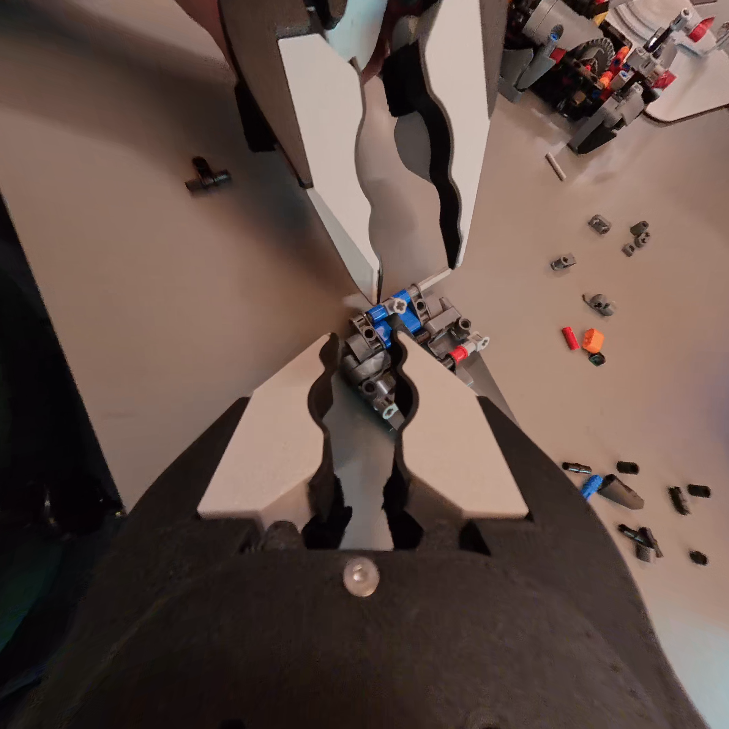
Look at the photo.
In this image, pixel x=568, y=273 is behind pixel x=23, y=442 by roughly 8 cm.
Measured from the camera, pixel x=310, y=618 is 4 cm away.
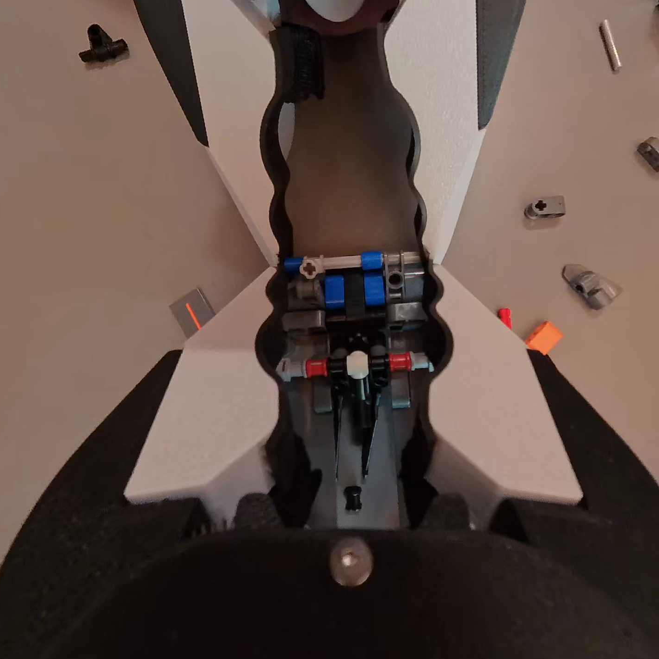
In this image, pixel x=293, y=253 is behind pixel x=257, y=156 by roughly 5 cm.
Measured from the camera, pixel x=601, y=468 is 6 cm away.
